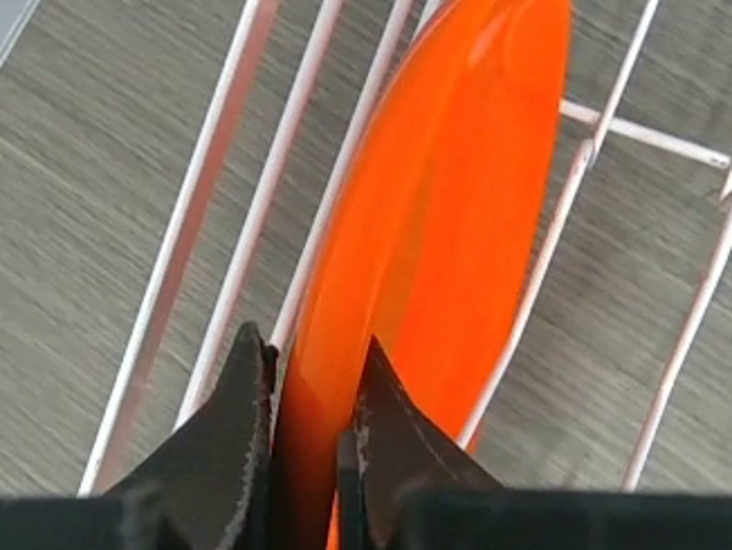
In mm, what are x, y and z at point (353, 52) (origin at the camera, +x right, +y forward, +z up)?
(-4, 245, 62)

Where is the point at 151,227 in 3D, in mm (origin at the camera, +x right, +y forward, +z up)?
(-63, 258, 14)

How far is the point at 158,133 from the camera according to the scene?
0.255m

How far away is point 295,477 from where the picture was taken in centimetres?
10.0

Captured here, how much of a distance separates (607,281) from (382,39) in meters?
0.091

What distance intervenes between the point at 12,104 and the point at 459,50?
19.1cm

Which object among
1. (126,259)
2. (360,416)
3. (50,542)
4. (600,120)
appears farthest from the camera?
(126,259)

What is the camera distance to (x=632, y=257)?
240 millimetres

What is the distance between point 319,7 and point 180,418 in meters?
0.125

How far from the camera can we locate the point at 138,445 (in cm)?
26.4

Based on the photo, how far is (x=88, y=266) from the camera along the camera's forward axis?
0.857 ft

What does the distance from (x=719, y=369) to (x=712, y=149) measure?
0.193 ft

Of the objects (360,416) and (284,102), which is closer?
(360,416)

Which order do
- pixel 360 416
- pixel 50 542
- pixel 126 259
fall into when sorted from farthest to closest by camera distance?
1. pixel 126 259
2. pixel 360 416
3. pixel 50 542

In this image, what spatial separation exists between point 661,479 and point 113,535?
0.766ft

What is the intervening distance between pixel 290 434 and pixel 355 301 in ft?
0.056

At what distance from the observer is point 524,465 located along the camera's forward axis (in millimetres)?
249

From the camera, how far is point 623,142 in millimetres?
238

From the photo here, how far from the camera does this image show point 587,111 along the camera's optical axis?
0.237 m

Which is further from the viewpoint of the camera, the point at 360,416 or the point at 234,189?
the point at 234,189

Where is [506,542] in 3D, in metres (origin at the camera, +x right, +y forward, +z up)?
(0.005, 0.034, -0.010)

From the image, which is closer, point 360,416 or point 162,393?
point 360,416

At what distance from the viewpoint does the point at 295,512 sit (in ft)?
0.327
